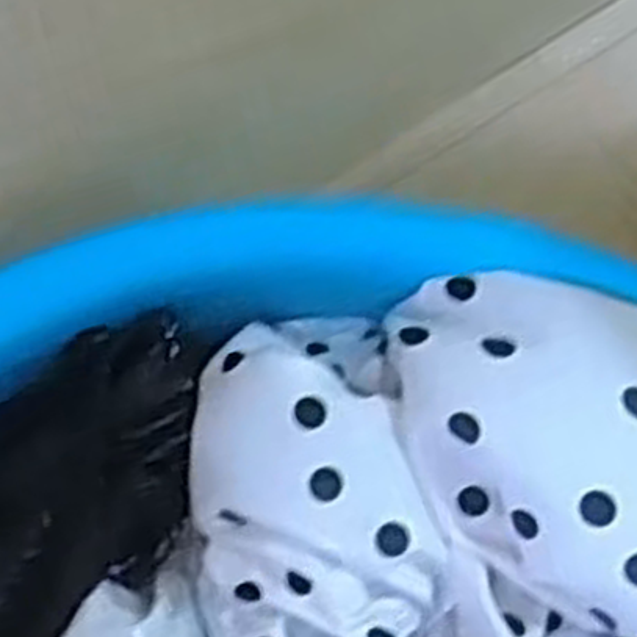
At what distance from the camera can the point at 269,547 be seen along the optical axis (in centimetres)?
42.4

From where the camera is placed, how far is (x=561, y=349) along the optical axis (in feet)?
1.379

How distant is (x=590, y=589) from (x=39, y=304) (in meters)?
0.226

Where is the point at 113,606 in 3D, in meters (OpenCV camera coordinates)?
(-0.071, 0.100, 0.423)

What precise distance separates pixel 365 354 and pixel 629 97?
287 millimetres

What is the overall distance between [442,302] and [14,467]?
0.164m

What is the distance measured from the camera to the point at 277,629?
1.370 ft

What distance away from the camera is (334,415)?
428 millimetres

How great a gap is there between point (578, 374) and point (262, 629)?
0.451 ft

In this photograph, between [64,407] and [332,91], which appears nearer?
[64,407]

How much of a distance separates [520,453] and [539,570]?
44mm

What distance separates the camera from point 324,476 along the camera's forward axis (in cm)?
41.9

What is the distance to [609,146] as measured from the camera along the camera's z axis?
25.99 inches

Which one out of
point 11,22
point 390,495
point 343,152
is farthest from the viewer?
point 343,152

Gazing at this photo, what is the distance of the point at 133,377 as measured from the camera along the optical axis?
0.445 m

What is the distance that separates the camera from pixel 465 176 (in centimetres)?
65.3

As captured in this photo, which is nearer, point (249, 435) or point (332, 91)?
point (249, 435)

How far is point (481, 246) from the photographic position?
46.7 centimetres

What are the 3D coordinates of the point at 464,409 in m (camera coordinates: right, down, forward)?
(0.049, 0.031, 0.416)

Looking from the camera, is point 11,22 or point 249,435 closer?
point 11,22

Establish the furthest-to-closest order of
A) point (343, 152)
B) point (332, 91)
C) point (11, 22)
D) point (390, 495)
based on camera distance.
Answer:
point (343, 152) > point (332, 91) > point (390, 495) > point (11, 22)

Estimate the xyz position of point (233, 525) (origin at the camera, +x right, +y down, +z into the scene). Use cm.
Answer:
(-3.0, 7.2, 42.9)

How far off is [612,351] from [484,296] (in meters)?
0.049
